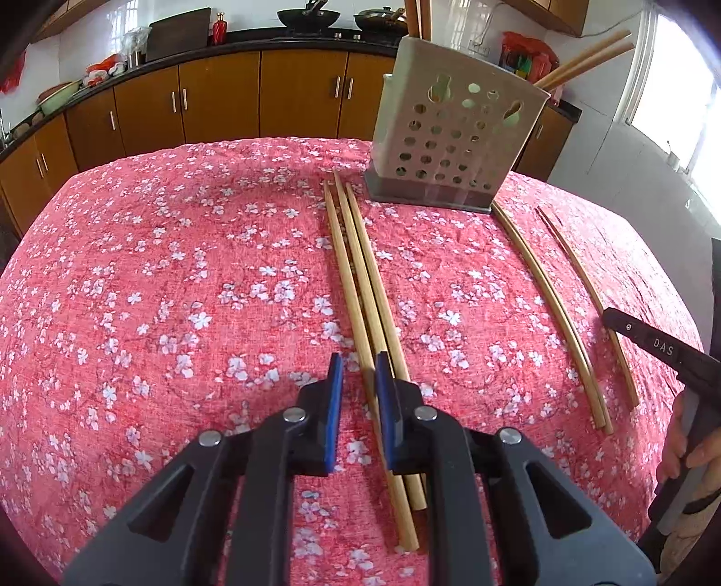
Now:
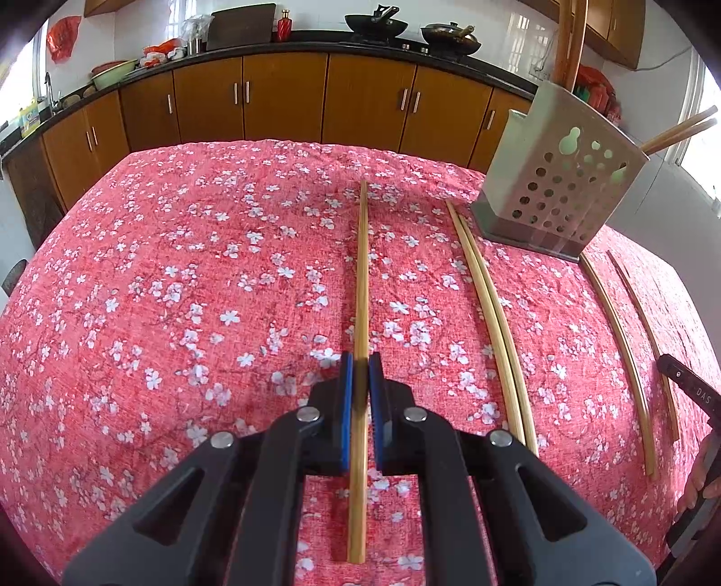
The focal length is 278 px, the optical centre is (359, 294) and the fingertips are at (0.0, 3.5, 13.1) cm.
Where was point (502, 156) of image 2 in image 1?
[381, 119]
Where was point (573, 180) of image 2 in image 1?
[456, 127]
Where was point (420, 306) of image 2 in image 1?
[288, 268]
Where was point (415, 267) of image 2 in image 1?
[290, 235]
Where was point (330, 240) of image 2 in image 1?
[218, 223]
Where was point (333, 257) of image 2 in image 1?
[217, 237]
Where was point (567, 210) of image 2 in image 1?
[458, 159]
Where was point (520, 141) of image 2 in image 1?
[391, 100]
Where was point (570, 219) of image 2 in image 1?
[465, 168]
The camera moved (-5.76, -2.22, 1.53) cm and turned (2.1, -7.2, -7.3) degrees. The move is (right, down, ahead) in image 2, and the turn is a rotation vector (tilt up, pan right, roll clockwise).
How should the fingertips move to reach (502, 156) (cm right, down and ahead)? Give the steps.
Same point in image 1: (381, 119)
Lens distortion: too large to triangulate
Depth ≈ 19.0 cm
Right of the camera ≈ 12.0 cm
Down from the camera ≈ -11.6 cm
From the fingertips = (right, down, depth) - fingertips = (12.0, -11.6, 19.0) - (0.0, 3.5, 13.1) = (12.0, -15.1, 5.9) cm
Between the fingers? no
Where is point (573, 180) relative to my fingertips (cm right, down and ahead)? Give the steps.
Same point in image 1: (456, 127)
Lens distortion: too large to triangulate
Depth ≈ 16.0 cm
Right of the camera ≈ 17.4 cm
Down from the camera ≈ -9.3 cm
From the fingertips = (right, down, depth) - fingertips = (17.4, -9.3, 16.0) - (0.0, 3.5, 13.1) = (17.4, -12.8, 2.9) cm
Between the fingers? no
